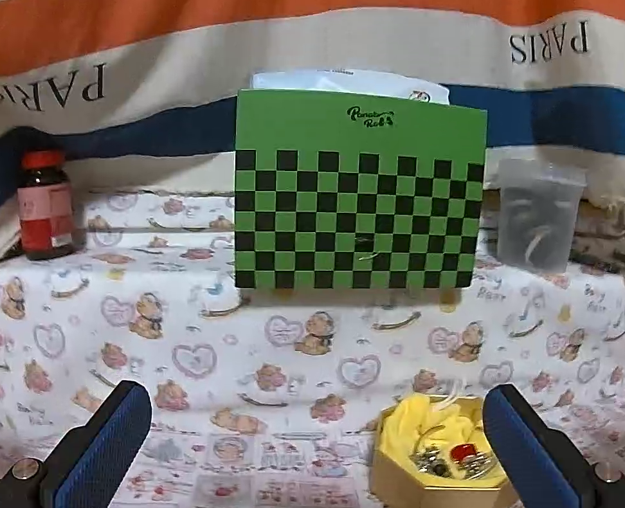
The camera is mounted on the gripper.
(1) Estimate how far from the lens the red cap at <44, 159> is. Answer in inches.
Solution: 11.6
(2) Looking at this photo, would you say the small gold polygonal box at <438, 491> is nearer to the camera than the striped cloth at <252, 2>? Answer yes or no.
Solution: Yes
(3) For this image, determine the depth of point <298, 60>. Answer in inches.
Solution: 14.2
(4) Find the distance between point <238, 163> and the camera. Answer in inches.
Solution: 9.5
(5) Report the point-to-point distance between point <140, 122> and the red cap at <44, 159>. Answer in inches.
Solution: 3.9
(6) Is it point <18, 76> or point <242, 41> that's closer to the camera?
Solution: point <18, 76>
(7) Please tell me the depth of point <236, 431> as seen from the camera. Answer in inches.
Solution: 12.2
